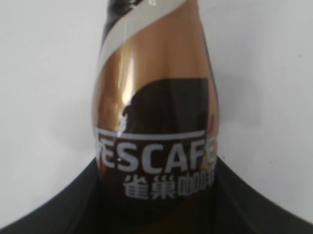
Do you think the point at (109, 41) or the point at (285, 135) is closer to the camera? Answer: Looks like the point at (109, 41).
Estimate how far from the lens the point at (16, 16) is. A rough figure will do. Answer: That's 140 mm.
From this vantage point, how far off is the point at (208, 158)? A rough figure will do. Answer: Roughly 90 mm.
